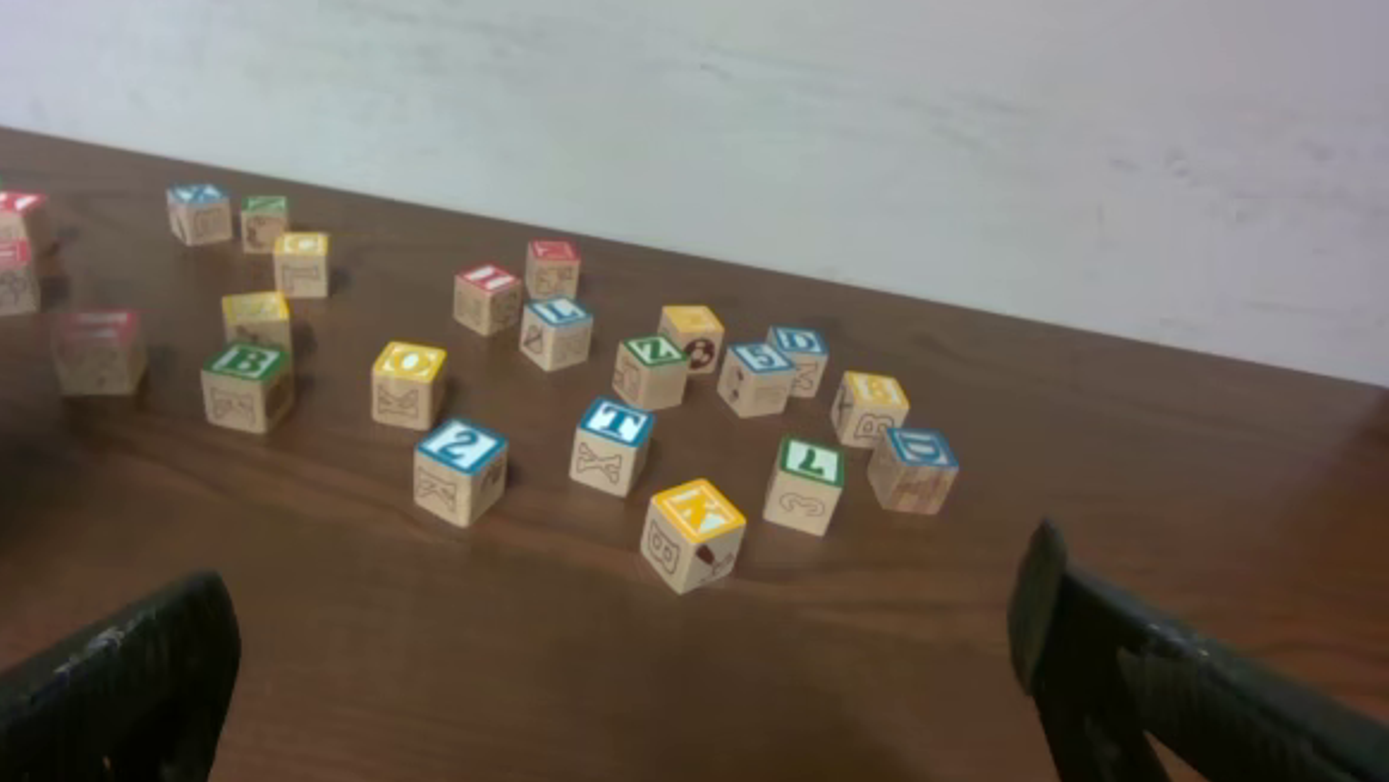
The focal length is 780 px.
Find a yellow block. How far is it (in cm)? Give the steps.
Location: (410, 362)
Edges: (379, 357), (441, 367)
Size in pixels = sqrt((441 - 379)**2 + (367 - 357)**2) = 63 px
True size ~ 3.0 cm
Distance = focal length * true size / size in pixels = 780 * 3.0 / 63 = 37.1 cm
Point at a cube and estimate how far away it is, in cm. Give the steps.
Location: (610, 446)
Edges: (596, 486), (624, 407)
Size in pixels = sqrt((624 - 596)**2 + (486 - 407)**2) = 84 px
True size ~ 3.9 cm
Distance = focal length * true size / size in pixels = 780 * 3.9 / 84 = 36.2 cm
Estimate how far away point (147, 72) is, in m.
0.599
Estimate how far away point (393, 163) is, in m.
0.610
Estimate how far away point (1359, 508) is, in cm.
44.2
